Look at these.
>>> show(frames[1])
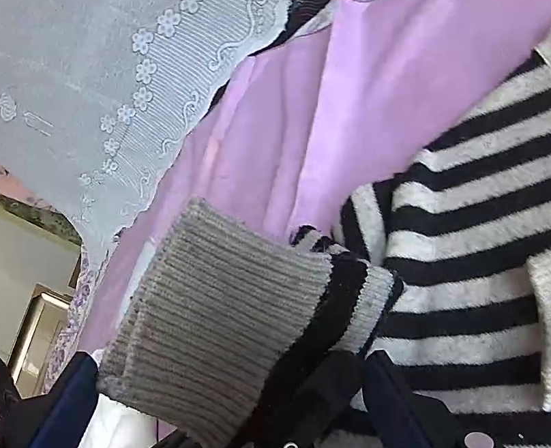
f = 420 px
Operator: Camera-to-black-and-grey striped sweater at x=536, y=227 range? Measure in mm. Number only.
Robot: 169
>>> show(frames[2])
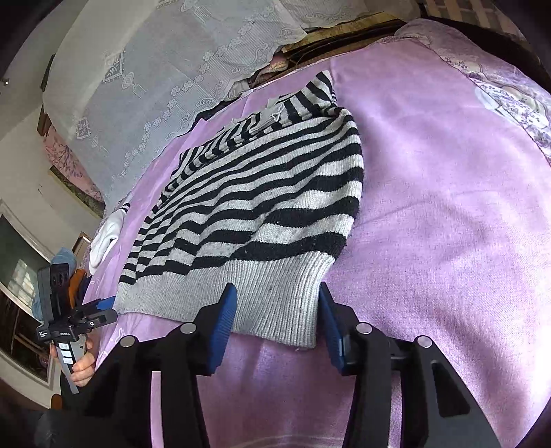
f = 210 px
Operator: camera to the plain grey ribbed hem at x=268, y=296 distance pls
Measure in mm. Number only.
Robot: 124
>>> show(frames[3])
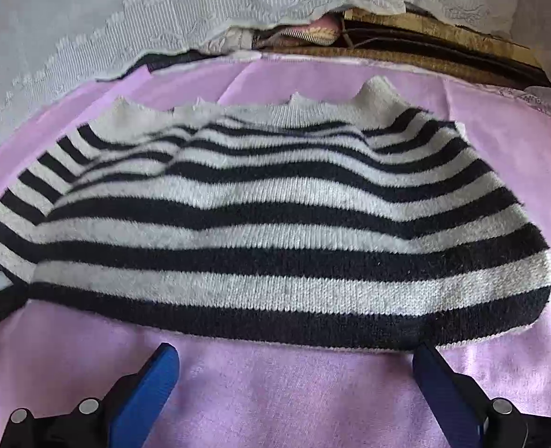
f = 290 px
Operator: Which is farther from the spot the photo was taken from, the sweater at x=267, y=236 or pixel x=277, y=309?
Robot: sweater at x=267, y=236
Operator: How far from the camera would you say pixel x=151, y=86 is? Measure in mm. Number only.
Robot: 415
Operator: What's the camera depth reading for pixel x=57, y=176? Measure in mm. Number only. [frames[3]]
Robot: 221
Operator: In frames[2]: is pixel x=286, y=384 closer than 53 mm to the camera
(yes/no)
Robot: No
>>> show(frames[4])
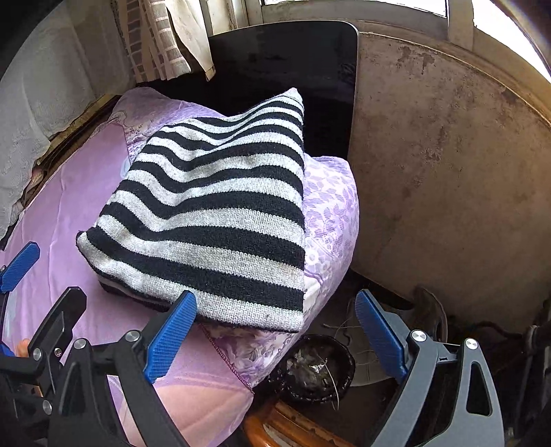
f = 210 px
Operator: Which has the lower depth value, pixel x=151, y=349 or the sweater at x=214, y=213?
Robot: pixel x=151, y=349
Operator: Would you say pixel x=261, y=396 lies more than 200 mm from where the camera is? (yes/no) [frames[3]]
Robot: No
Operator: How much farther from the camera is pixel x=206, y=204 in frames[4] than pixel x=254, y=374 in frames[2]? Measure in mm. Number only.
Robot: 38
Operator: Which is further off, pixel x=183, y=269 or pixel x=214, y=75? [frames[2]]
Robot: pixel x=214, y=75
